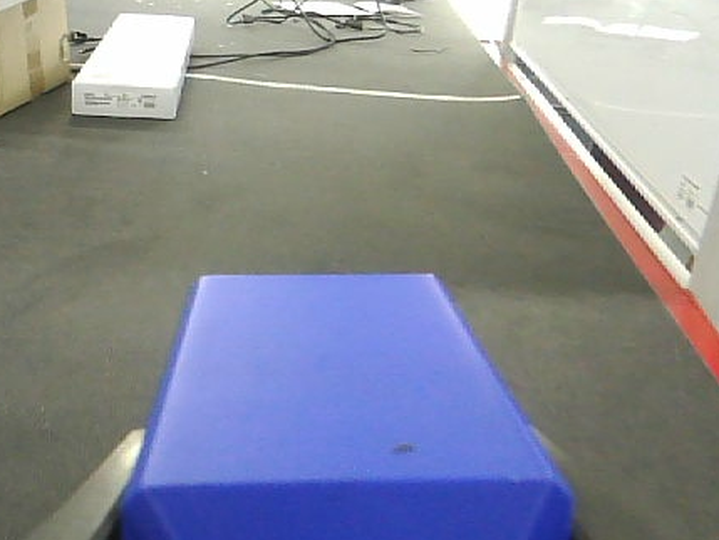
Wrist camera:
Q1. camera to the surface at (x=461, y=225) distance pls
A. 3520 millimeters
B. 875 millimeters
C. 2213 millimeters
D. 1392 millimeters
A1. B

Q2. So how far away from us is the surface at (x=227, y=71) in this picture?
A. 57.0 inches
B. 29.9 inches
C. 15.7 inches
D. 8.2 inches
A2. A

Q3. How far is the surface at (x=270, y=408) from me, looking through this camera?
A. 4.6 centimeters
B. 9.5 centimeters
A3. B

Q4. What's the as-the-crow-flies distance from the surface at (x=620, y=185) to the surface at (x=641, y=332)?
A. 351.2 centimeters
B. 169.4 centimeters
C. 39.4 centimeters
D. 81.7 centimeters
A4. C

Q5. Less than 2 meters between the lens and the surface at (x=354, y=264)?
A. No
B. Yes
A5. B

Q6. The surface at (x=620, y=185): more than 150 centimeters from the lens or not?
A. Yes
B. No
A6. B

